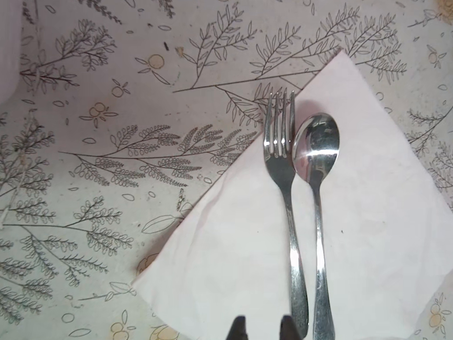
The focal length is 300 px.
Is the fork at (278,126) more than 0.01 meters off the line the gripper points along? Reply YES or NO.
YES
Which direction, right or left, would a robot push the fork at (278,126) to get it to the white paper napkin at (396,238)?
right
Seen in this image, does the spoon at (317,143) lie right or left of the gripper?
right
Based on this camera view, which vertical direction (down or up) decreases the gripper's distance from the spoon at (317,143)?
up
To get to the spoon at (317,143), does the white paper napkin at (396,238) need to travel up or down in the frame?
up
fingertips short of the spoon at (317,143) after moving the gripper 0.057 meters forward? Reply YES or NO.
YES
